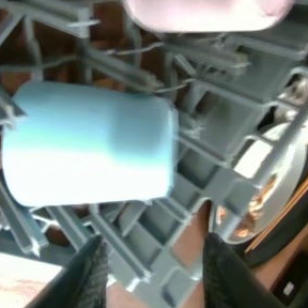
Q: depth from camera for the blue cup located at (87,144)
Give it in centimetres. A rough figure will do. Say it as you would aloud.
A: eighteen centimetres
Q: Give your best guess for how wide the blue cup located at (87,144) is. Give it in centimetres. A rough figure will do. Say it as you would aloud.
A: nine centimetres
